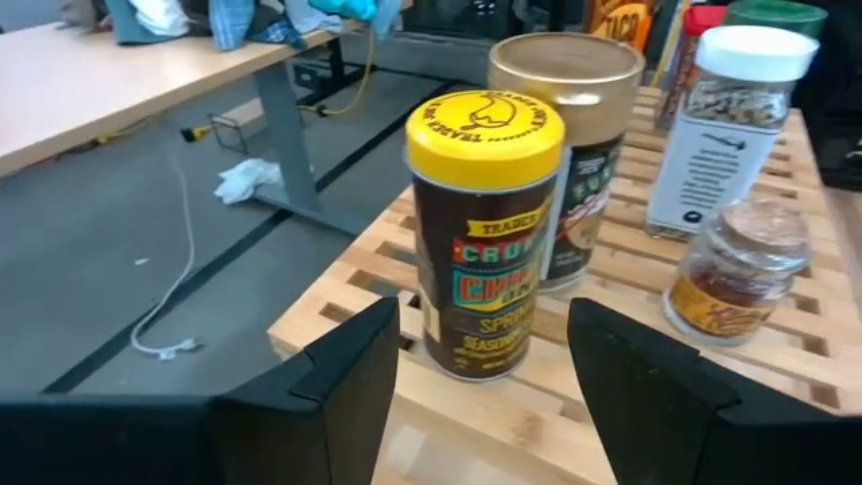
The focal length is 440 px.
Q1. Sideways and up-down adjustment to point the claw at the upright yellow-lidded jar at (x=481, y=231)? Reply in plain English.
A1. Correction is 0.5 centimetres to the right and 1.2 centimetres up.

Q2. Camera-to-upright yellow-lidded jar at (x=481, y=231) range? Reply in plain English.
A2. About 13.9 centimetres.

